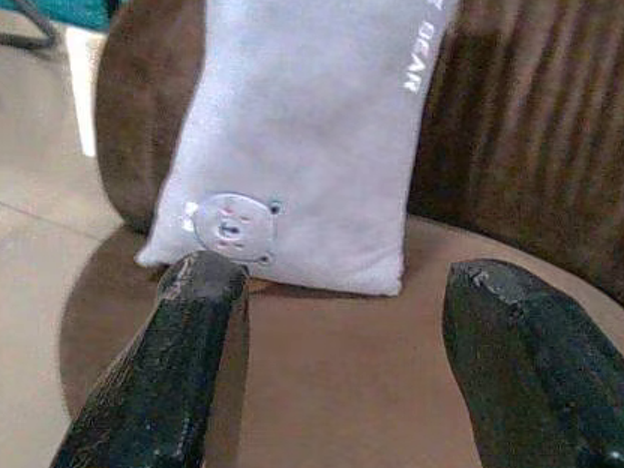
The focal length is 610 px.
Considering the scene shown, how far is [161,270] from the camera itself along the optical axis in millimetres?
636

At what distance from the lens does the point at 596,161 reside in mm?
666

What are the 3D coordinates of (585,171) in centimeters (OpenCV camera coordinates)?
(30.3, -6.9, 67.3)

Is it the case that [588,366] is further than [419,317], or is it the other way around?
[419,317]

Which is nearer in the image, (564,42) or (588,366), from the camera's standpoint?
(588,366)

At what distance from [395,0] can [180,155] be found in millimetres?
238

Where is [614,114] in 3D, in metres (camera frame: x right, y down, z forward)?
(0.322, -0.127, 0.649)

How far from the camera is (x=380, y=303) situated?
0.621 metres

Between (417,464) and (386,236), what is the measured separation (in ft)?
0.699

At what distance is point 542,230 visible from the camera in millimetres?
722

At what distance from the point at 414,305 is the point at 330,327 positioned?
0.325 ft

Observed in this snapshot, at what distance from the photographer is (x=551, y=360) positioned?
6.9 cm

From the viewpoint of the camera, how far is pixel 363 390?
533 mm

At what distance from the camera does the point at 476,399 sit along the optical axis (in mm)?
93

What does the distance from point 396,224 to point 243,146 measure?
17.2 cm

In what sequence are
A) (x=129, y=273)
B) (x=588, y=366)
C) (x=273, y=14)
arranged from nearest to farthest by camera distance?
(x=588, y=366) → (x=273, y=14) → (x=129, y=273)

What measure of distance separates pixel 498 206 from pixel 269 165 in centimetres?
32.6

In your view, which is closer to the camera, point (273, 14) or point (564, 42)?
point (273, 14)

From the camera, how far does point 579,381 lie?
65 millimetres

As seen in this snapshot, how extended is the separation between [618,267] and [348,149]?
0.364 metres

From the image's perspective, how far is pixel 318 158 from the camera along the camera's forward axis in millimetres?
540

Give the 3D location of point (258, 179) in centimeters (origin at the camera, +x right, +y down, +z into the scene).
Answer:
(-4.8, -4.9, 54.3)

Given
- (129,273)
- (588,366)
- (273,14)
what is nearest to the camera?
(588,366)
